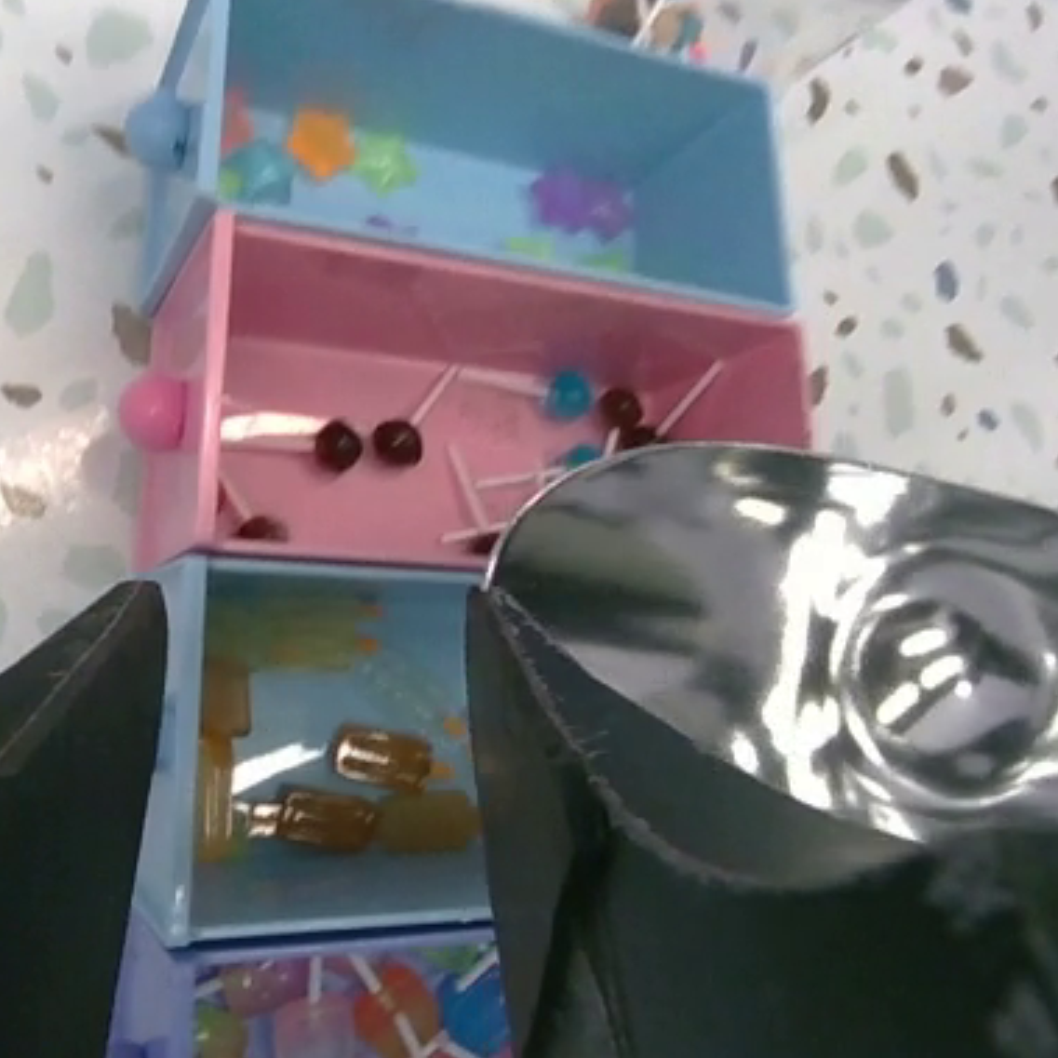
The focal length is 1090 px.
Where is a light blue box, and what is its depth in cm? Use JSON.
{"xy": [495, 96], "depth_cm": 32.2}
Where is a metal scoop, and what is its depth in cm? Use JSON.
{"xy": [917, 651], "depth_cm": 18.2}
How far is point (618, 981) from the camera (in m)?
0.061
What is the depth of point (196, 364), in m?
0.243
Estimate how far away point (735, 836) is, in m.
0.067
